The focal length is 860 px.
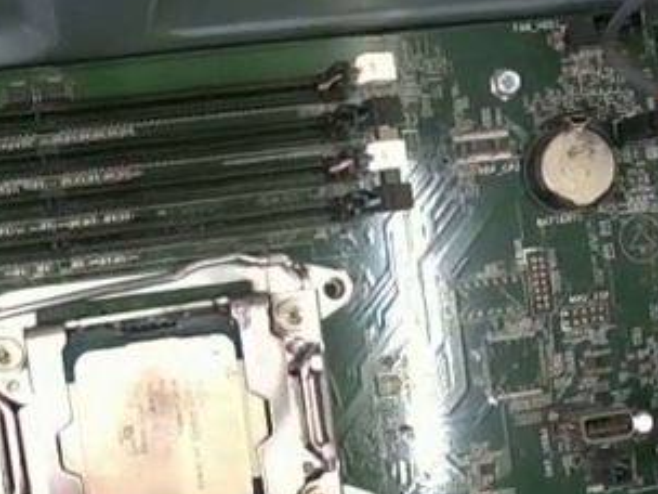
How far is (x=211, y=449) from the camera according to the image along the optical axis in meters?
0.201

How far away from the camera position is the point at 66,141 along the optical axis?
0.205 meters

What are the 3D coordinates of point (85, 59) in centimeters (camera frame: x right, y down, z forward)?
(-6.0, -4.7, 21.0)

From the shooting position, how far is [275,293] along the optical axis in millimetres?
211

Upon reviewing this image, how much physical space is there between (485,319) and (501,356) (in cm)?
1.0

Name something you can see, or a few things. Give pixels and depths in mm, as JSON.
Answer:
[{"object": "cpu", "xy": [161, 427], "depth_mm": 198}, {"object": "motherboard", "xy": [518, 334], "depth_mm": 233}]

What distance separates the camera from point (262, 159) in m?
0.217

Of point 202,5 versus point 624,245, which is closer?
point 202,5

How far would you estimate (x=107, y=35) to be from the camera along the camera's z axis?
0.200m

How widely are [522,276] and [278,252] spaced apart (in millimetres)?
66

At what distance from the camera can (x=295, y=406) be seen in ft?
0.686

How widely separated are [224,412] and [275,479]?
0.021 meters

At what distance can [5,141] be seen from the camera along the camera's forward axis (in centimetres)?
20.1

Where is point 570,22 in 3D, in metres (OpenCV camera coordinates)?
(0.062, -0.058, 0.243)

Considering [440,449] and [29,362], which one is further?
[440,449]

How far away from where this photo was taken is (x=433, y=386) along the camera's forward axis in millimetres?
226

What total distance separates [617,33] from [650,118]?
0.075 ft

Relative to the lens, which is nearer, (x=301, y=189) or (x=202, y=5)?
(x=202, y=5)
